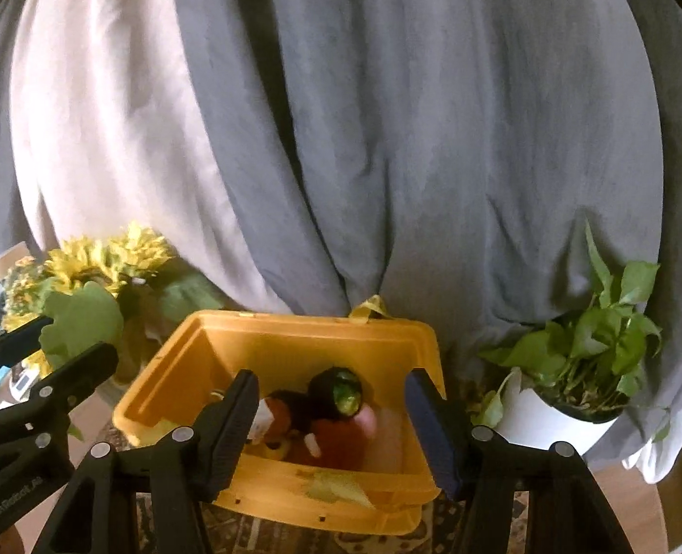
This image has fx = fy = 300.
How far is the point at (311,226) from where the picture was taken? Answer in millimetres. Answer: 320 millimetres.
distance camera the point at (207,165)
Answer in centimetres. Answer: 37.9 centimetres.
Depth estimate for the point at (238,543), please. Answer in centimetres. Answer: 20.8 centimetres.
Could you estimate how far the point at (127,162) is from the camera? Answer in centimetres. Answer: 30.0 centimetres.
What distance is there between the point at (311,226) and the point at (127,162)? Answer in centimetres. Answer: 26.6 centimetres.
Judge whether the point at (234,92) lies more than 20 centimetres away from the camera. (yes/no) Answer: Yes.
